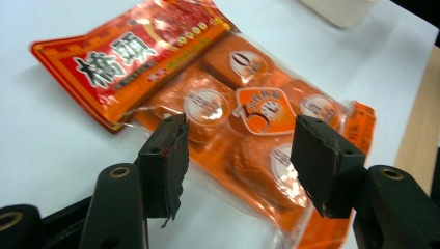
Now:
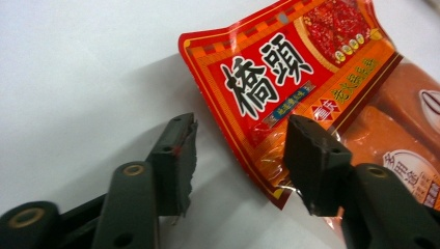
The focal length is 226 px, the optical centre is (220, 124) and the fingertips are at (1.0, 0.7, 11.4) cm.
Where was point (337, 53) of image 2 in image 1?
[180, 38]
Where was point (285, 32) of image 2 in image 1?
[134, 31]
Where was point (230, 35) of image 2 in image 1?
[86, 39]
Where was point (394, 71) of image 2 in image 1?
[219, 43]
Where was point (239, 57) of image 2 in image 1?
[92, 51]
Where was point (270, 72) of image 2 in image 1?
[119, 58]
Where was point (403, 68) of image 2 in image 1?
[225, 40]
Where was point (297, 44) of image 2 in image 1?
[144, 37]
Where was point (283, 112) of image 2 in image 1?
[128, 81]
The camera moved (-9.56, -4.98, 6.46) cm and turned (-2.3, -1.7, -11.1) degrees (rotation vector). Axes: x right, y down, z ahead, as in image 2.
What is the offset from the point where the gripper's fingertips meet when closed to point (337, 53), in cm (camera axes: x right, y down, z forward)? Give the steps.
Same point in image 1: (180, 38)
Lens distortion: small
With the camera's turn undone = (180, 38) rotated by (2.3, 1.7, 11.1) degrees = (205, 22)
Shift in x = 205 − 337 = -132 px
Pixels from centre = 205 − 220 = -15 px
Depth = (focal length × move right − pixels from centre × move ahead) / shift = (226 × (-9.56) − (-15) × 6.46) / (-132) = (-2160.56 − (-96.9)) / (-132) = -2063.66 / (-132) = 15.6 cm
Right of the camera ≈ 8.2 cm
Down from the camera ≈ -5.0 cm
Offset = (right, down, depth) − fingertips = (8.2, -5.0, 15.6) − (1.0, 0.7, 11.4) = (7.2, -5.7, 4.2) cm
Between the fingers? no
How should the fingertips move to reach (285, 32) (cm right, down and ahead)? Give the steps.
Same point in image 1: (134, 31)
Lens distortion: small
With the camera's turn undone = (134, 31) rotated by (2.3, 1.7, 11.1) degrees = (160, 7)
Shift in x = 160 − 285 = -125 px
Pixels from centre = 160 − 220 = -60 px
Depth = (focal length × move right − pixels from centre × move ahead) / shift = (226 × (-9.56) − (-60) × 6.46) / (-125) = (-2160.56 − (-387.6)) / (-125) = -1772.96 / (-125) = 14.2 cm
Right of the camera = (x − centre x) × depth / focal length = (285 − 220) × 14.2 / 226 = 4.1 cm
Down from the camera = (y − centre y) × depth / focal length = (32 − 124) × 14.2 / 226 = -5.8 cm
Offset = (right, down, depth) − fingertips = (4.1, -5.8, 14.2) − (1.0, 0.7, 11.4) = (3.1, -6.5, 2.8) cm
Between the fingers? no
